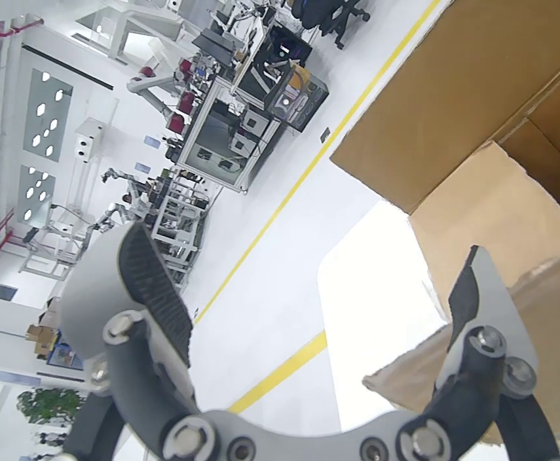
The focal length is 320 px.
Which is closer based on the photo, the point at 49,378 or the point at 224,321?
the point at 224,321

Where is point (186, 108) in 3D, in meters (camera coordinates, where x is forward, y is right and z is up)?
(3.863, -1.124, 1.474)

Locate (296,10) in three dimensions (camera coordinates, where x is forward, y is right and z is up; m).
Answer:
(3.166, 0.162, 2.276)

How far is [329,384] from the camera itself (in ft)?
4.796

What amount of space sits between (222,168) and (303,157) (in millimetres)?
1314

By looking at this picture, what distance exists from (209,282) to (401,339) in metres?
3.540

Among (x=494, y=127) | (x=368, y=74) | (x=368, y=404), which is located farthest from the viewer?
(x=368, y=74)

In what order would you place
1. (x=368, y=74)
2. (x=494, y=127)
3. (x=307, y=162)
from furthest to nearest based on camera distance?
1. (x=307, y=162)
2. (x=368, y=74)
3. (x=494, y=127)

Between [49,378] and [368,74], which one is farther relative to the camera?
[49,378]

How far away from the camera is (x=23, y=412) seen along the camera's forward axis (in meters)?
5.434

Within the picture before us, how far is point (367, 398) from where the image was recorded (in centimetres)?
51.1

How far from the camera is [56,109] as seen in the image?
677.9 centimetres

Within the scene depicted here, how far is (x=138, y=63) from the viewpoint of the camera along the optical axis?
6.865m

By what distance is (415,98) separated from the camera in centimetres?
28.9

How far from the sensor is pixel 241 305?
275.3 centimetres

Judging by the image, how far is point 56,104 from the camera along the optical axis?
265.85 inches

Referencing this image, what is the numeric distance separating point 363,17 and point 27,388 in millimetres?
7526

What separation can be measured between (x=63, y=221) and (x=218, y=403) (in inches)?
198.80

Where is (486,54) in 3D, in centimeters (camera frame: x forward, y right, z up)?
(25.3, 18.2, 15.7)

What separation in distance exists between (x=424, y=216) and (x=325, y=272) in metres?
0.441

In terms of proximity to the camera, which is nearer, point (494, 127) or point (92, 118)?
point (494, 127)

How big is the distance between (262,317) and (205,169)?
2.025 m

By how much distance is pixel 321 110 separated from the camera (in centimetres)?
275.4
